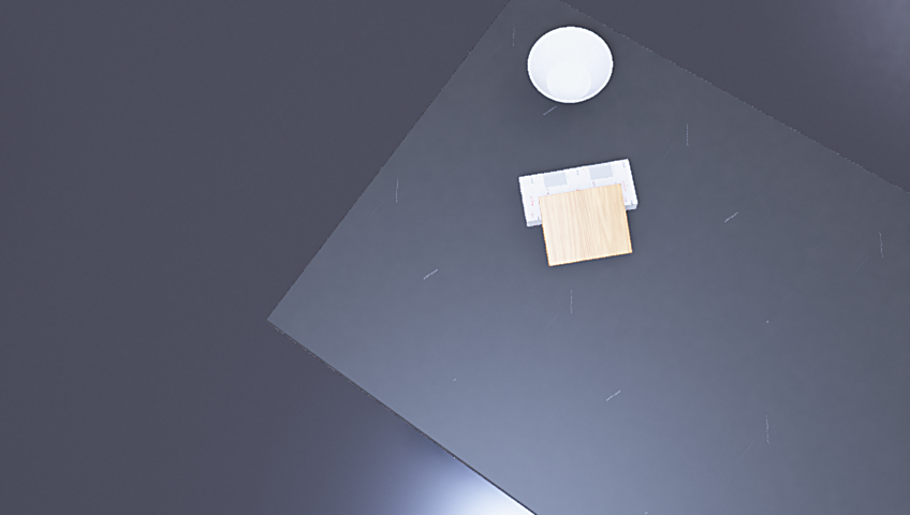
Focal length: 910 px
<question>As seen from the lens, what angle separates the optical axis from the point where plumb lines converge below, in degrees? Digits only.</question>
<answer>18</answer>
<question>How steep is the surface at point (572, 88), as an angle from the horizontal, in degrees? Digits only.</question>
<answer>0</answer>
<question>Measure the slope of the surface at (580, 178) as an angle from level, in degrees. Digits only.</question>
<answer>0</answer>
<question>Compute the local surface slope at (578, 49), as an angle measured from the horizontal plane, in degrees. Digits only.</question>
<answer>62</answer>
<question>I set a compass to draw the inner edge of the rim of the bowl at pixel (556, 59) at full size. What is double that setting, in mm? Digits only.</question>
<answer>89</answer>
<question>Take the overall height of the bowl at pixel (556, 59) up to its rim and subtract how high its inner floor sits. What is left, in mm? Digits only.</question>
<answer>39</answer>
